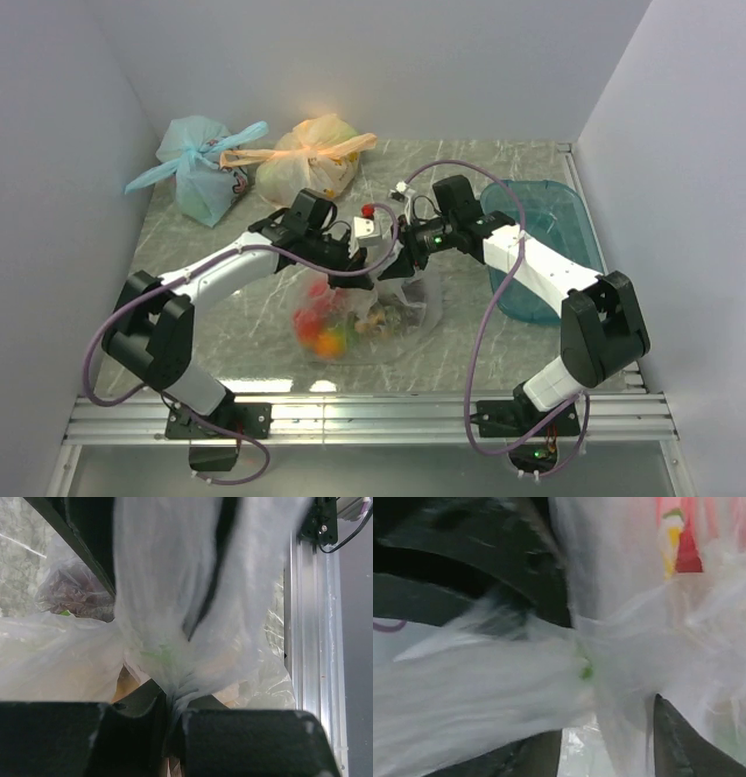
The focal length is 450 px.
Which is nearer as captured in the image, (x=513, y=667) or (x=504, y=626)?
(x=513, y=667)

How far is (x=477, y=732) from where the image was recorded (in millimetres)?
107

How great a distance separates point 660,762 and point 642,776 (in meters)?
0.041

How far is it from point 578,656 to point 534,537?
37 mm

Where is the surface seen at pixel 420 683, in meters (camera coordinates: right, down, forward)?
(-0.030, 0.010, 0.101)

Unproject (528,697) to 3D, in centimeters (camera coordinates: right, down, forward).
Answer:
(-0.8, 1.5, 11.6)

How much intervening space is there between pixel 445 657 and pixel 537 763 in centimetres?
3.3

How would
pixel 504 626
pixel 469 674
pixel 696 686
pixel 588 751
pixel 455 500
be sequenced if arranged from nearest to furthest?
pixel 455 500 < pixel 469 674 < pixel 504 626 < pixel 696 686 < pixel 588 751

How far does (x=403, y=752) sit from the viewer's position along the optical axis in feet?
0.329

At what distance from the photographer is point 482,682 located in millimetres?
108

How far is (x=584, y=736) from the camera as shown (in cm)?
36.0

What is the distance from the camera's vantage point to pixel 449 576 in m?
0.118

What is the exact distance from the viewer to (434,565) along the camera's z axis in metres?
0.114

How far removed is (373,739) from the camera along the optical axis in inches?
3.85

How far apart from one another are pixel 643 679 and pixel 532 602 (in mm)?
43

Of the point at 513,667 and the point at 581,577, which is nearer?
the point at 513,667

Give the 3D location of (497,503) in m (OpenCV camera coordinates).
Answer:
(-0.012, -0.027, 0.093)

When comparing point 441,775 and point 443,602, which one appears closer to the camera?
point 441,775

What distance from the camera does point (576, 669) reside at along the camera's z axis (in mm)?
126

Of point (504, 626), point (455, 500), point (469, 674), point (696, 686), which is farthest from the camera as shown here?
point (696, 686)

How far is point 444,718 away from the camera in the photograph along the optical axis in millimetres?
103

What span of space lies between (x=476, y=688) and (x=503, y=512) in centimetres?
4.0
